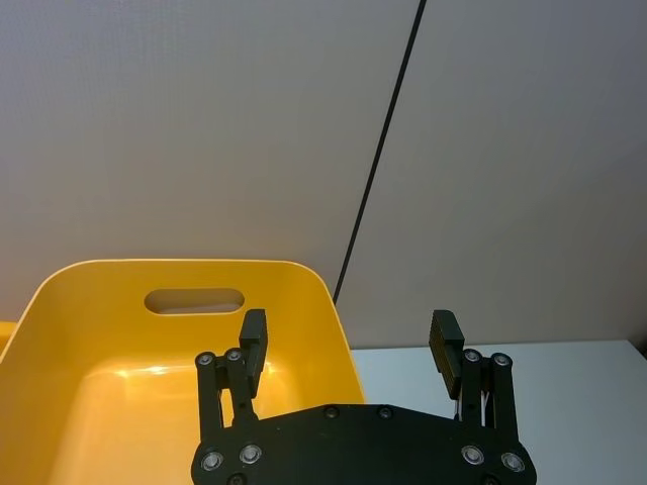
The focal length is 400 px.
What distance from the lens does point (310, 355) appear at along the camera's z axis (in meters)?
0.336

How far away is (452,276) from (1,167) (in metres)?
0.358

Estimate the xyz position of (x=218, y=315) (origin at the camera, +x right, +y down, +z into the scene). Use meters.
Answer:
(-0.093, 0.064, 0.347)

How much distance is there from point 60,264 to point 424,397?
357mm

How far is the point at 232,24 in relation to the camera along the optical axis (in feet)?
0.708

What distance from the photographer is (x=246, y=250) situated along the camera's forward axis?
0.318 metres

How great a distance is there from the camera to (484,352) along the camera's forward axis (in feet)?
1.531

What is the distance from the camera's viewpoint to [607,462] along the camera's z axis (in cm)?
39.0

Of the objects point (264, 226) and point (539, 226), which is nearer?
point (264, 226)

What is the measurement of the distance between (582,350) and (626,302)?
8.0cm

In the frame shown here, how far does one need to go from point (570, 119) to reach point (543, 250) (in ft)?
0.442

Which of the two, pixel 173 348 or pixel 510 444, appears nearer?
pixel 510 444

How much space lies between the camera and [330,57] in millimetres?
235

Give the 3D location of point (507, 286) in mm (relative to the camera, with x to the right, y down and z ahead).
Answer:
(187, 45, 405)

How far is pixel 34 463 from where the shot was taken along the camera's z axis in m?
0.250

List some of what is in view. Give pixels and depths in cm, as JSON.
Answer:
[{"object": "deep yellow bin", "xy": [112, 395], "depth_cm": 33.0}]

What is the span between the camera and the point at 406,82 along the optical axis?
252mm

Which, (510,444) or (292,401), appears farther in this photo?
(292,401)
